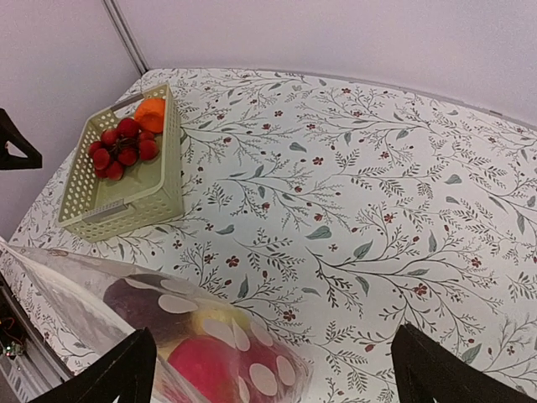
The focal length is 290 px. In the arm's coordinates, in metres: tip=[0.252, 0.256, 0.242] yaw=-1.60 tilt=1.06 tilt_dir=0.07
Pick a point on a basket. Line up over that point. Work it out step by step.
Basket: pixel (101, 209)
Spot straight below the gripper: (313, 364)
Offset right in the image ≈ -0.270 m
Offset up in the image ≈ 0.188 m
Image right, in the arm's axes = (cos(yaw), sin(yaw)) = (cos(-1.60), sin(-1.60)) = (-0.029, -1.000)
Image up, in the arm's axes = (-sin(yaw), cos(yaw)) = (1.000, -0.029)
Move = offset right * image right + offset up * image up = -0.270 * (-0.029, -1.000) + 0.188 * (1.000, -0.029) = (0.196, 0.265) m
Target = tip + move = (0.252, 0.256) + (0.196, 0.265) = (0.448, 0.521) m
Distance to move = sqrt(0.196^2 + 0.265^2) = 0.330 m
Lined up to begin with (within 0.02 m)? 0.330 >= 0.02, so no
